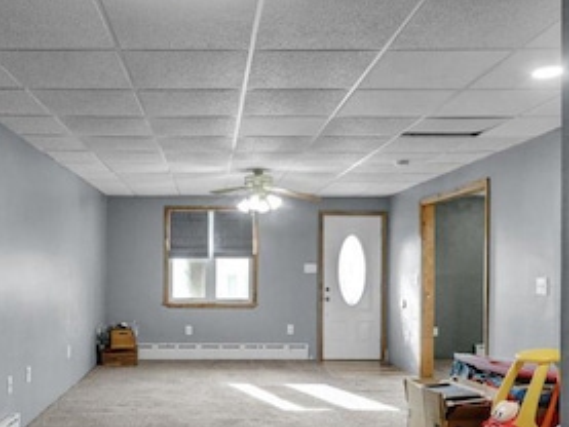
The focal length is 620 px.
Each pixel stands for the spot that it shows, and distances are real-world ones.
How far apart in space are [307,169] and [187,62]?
3.49 metres

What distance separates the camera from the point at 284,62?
3257mm

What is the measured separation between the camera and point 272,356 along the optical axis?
8969mm

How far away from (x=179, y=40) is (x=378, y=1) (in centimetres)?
91

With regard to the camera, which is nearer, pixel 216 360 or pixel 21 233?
pixel 21 233

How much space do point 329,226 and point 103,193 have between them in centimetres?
328

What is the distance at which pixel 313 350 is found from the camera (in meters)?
9.07

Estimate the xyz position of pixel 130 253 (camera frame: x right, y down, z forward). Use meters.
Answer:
(-2.26, 0.59, 8.83)

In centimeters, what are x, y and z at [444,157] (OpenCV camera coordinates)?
(146, -50, 613)

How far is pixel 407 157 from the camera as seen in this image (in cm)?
605

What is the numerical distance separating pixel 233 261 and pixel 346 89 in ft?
18.6

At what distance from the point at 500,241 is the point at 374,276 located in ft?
11.1

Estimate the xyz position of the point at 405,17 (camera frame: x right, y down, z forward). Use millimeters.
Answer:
(489, -811, 2778)

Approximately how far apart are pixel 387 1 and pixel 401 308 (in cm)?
648

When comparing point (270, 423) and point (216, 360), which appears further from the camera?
point (216, 360)

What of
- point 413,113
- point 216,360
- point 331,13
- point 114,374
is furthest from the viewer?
point 216,360

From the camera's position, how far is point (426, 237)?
784 centimetres

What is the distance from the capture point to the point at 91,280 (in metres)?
7.68

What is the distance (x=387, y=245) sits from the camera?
9.22 metres

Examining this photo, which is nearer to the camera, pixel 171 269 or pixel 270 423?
pixel 270 423

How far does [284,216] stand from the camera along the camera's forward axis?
9156 millimetres

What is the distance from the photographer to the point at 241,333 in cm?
895

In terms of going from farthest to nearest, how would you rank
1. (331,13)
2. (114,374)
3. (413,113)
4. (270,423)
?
1. (114,374)
2. (270,423)
3. (413,113)
4. (331,13)
